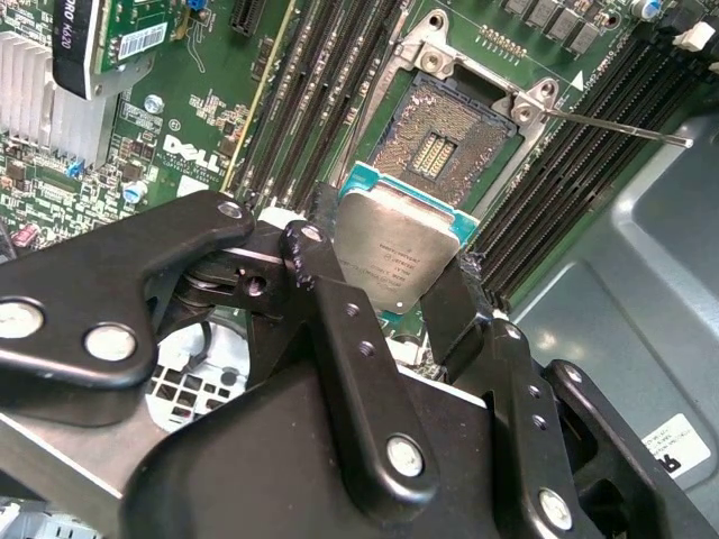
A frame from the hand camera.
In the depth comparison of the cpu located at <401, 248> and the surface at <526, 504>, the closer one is the surface at <526, 504>.
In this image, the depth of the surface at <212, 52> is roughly 18.2cm.
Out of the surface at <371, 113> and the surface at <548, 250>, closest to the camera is the surface at <371, 113>.
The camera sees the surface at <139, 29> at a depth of 13.2cm.
